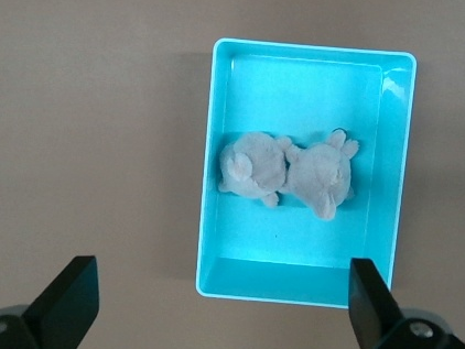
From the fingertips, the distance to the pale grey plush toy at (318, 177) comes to 39.6cm.
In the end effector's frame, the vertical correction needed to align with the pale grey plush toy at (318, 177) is 4.4cm down.
